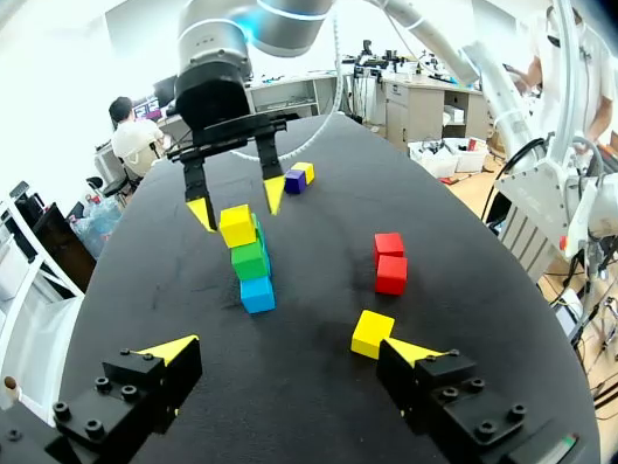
Estimate the green cube @ (247, 257)'s real width, not how big it looks in the image. Answer in a sentence.
Answer:
From the image, the width of the green cube @ (247, 257) is estimated at 1.3 inches.
hey which is further back, the yellow cube @ (374, 327) or the purple cube @ (296, 184)
Answer in a sentence.
Answer:
Between the yellow cube @ (374, 327) and the purple cube @ (296, 184), the object deeper in the scene is the purple cube.
The green cube @ (247, 257) is how far from the camera? Answer in a sentence.
Answer:
Measured from the camera, the green cube @ (247, 257) is 9.5 inches away.
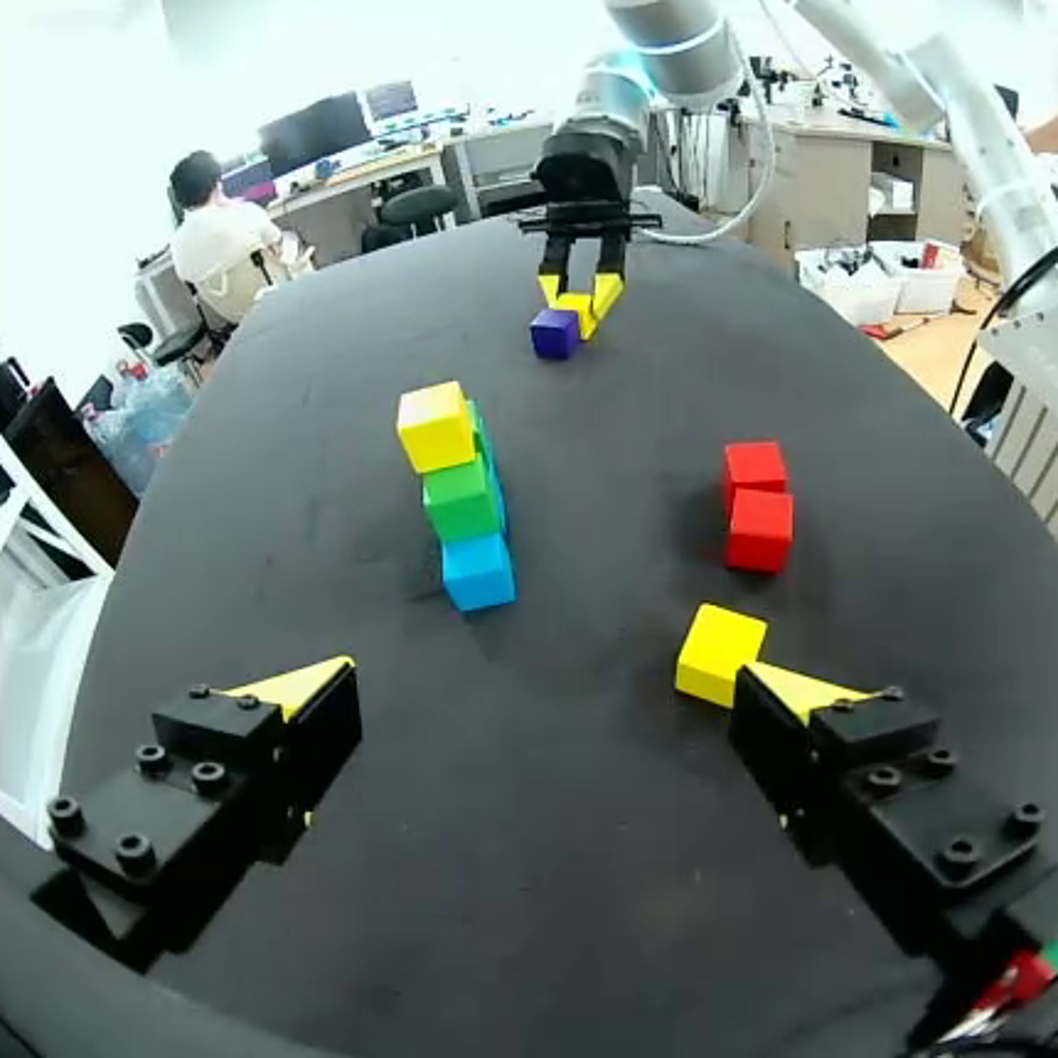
hey which is further back, the yellow cube @ (724, 640) or the purple cube @ (554, 330)
Answer in a sentence.
Answer:
Between the yellow cube @ (724, 640) and the purple cube @ (554, 330), the object deeper in the scene is the purple cube.
The green cube @ (456, 493) is how far from the camera? Answer in a sentence.
Answer:
Measured from the camera, the green cube @ (456, 493) is 9.5 inches away.
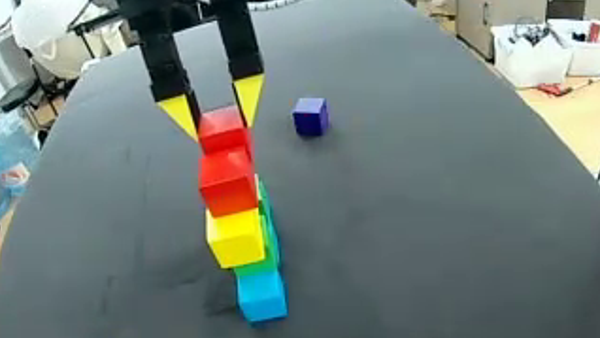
hey which is further back, the red cube @ (227, 170) or the blue cube @ (261, 289)
Answer in a sentence.
Answer:
Between the red cube @ (227, 170) and the blue cube @ (261, 289), the object deeper in the scene is the blue cube.
The yellow cube @ (234, 236) is how far from the camera? Answer in a sentence.
Answer:
Measured from the camera, the yellow cube @ (234, 236) is 9.6 inches away.
